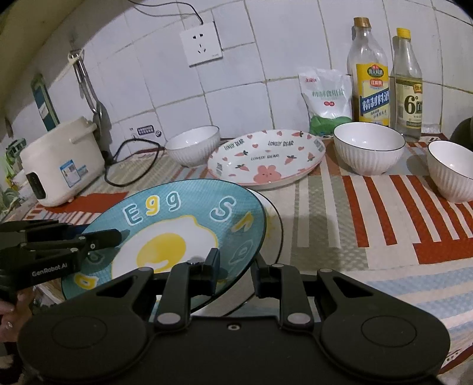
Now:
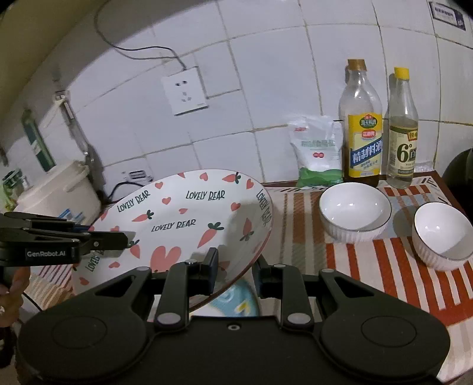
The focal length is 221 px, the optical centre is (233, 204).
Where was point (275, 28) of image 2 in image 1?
out of view
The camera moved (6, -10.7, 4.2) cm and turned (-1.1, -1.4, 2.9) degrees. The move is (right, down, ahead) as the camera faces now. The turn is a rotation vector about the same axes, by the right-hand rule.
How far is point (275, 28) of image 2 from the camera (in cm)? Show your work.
Match in image 1: out of view, so can't triangulate
Depth by eye ≈ 26.6 cm
